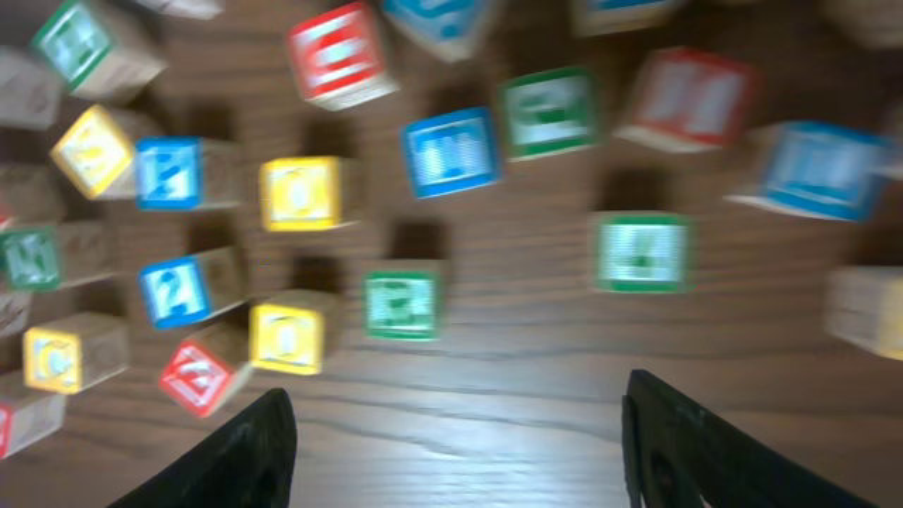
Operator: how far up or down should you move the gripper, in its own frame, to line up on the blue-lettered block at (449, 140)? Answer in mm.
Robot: 36 millimetres up
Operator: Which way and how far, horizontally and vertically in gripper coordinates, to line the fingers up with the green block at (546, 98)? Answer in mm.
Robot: 37 millimetres right / 52 millimetres up
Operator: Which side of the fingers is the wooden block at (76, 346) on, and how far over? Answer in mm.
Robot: 181 millimetres left
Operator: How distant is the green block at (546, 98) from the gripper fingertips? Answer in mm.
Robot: 127 millimetres
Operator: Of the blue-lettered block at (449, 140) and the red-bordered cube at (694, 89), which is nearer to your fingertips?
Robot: the blue-lettered block
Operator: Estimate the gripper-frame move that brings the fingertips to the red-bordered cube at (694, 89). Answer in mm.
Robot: 89 millimetres right / 56 millimetres up / 103 millimetres forward
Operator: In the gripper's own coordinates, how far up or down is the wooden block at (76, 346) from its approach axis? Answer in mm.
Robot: 62 millimetres down
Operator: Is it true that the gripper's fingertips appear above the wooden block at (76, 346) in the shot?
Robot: no
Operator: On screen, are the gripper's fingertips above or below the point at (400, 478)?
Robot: above
